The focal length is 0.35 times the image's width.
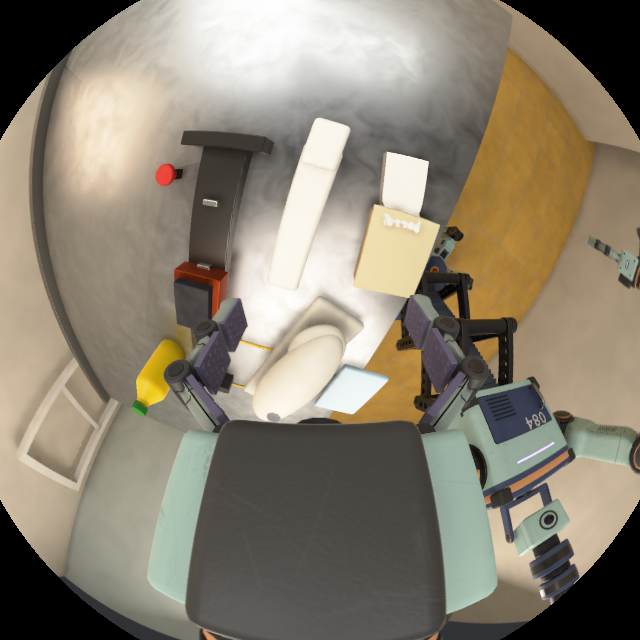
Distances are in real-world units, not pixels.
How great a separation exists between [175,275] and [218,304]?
9.9 centimetres

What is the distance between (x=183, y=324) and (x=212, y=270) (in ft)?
0.394

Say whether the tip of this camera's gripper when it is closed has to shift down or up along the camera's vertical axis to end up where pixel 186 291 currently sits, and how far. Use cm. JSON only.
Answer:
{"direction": "up", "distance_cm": 4.2}

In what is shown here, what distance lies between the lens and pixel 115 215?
30.8cm

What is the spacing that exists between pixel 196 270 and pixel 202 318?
3.42 inches

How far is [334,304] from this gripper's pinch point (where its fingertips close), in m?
0.293

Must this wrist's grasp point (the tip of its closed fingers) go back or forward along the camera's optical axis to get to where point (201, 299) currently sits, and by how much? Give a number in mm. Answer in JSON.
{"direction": "forward", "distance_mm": 197}

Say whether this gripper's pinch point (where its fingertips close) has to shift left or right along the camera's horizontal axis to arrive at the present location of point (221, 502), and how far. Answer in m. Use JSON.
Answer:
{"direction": "left", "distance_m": 0.016}

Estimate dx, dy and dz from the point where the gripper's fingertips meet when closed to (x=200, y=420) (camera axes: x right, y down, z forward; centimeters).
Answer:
(-5.0, 4.6, -6.9)

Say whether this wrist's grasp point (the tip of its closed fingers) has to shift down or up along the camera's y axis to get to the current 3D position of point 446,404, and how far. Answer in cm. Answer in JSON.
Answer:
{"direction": "down", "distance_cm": 3.7}

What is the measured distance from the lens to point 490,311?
4.690 ft

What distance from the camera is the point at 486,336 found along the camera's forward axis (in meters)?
0.618

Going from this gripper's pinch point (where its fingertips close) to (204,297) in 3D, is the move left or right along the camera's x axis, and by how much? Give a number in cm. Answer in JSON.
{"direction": "left", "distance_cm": 19.7}

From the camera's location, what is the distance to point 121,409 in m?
1.512

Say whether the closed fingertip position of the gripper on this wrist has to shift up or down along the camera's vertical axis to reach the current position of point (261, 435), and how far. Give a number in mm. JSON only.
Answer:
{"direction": "down", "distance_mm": 23}

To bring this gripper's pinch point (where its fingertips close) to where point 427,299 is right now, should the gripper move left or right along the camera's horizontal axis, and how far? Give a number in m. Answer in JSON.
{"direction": "right", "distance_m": 0.062}

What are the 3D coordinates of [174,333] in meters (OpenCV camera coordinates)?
(-0.390, 0.036, 0.504)

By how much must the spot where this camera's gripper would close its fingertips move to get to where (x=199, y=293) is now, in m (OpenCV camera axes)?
(-0.204, -0.038, 0.190)

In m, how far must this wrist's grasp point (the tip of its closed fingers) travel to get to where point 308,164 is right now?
0.255

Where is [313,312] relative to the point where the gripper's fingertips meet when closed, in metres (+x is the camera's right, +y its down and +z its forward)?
(-0.016, -0.008, 0.291)
